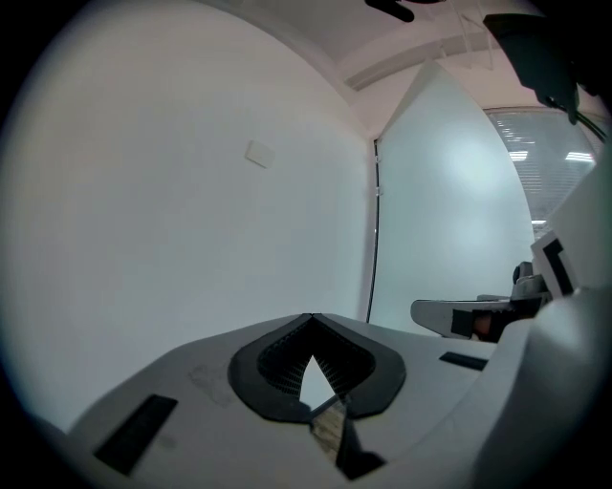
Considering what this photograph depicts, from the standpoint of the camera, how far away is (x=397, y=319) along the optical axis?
0.76m

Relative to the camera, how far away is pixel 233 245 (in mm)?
424

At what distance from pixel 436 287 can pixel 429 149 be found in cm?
94.9

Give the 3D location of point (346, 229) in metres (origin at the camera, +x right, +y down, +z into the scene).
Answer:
(0.234, -0.093, 0.846)

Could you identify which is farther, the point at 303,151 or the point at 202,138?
the point at 303,151

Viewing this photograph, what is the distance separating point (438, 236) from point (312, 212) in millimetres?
755

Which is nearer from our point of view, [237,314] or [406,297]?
[237,314]

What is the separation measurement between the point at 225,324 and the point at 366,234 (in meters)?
0.98

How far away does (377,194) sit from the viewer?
1.03 metres

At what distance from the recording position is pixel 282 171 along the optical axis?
1.788 ft

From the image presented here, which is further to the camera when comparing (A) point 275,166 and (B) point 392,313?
(B) point 392,313

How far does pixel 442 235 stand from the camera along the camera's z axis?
665mm

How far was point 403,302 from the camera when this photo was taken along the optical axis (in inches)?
30.07

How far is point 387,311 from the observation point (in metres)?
0.81

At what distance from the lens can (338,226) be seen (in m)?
0.79

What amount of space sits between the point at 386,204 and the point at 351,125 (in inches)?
28.33

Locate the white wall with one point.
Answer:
[173, 192]

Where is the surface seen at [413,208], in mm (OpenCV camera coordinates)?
(700, -243, 818)
